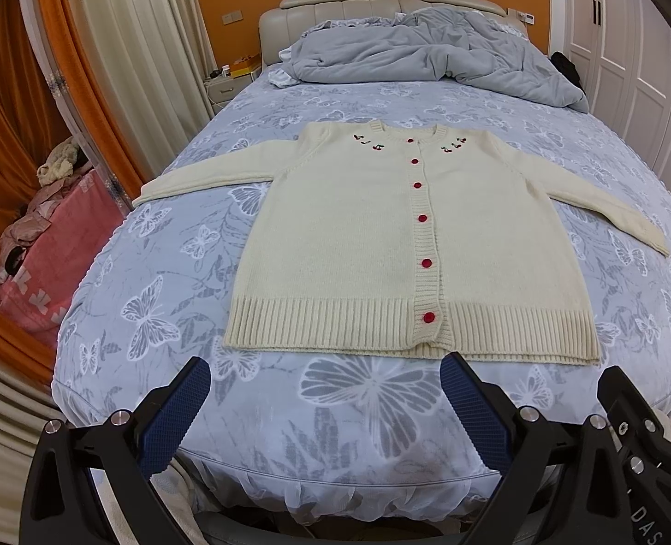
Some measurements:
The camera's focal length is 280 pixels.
Could you estimate how far the spot at (416, 481) is from the camera in cm? No need to be exact.
21 cm
I'd like to know how much farther the spot at (325, 204) is than the spot at (304, 378) from where the camera is. Use cm. No need to be exact.
15 cm
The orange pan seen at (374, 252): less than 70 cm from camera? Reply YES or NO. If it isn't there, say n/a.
n/a
What distance separates the spot at (361, 184) from the bed seen at (176, 269) in cm? No need to be exact. If it isn't there, say n/a.
32 cm
